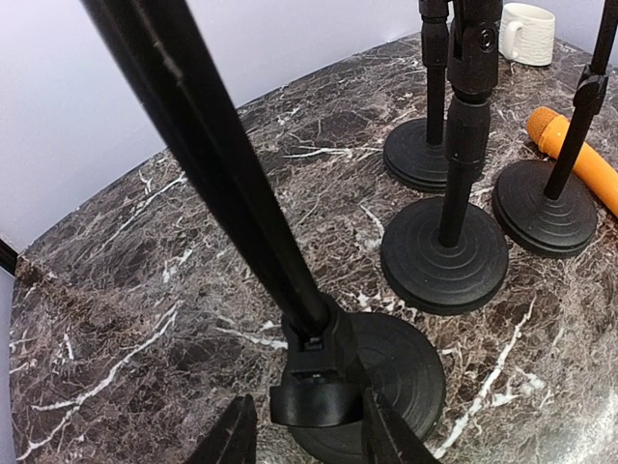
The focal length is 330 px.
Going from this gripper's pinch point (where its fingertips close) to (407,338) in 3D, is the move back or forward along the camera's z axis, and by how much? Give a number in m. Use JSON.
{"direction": "forward", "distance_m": 0.119}

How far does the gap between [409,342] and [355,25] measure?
0.55 meters

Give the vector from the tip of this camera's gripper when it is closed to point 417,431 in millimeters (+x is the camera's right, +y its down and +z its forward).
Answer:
(71, 71, 83)

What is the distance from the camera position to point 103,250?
36.7cm

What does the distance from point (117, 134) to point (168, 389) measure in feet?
1.28

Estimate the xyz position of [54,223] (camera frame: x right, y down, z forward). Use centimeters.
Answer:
(-43.2, -1.7, 47.0)

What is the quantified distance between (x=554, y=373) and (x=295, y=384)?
0.21 m

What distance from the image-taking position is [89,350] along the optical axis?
0.28 m

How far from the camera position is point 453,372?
203 mm

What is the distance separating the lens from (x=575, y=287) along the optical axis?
0.21 metres

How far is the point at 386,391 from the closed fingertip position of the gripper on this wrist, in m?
0.12

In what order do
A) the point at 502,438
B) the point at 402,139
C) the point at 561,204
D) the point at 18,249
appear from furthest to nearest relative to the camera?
the point at 18,249 → the point at 402,139 → the point at 561,204 → the point at 502,438

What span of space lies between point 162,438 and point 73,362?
146 mm

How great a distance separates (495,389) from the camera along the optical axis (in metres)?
0.19

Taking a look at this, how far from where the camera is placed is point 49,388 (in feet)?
0.86

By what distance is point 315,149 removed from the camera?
0.38m

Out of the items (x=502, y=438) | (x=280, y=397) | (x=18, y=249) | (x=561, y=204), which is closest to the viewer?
(x=280, y=397)

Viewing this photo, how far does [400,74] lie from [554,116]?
24.7 cm

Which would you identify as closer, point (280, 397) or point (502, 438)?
point (280, 397)

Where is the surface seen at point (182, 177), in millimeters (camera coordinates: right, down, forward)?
(-155, -73, 410)

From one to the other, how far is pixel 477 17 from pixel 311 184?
25.4cm

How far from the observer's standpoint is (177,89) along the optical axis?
0.04 metres

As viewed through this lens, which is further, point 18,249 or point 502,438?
point 18,249

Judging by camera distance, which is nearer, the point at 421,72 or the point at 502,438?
the point at 502,438

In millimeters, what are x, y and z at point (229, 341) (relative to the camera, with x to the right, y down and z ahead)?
(-59, 89, 259)

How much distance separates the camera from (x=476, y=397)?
187 millimetres

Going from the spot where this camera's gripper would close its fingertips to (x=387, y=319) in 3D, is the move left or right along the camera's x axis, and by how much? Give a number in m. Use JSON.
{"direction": "right", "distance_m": 0.058}
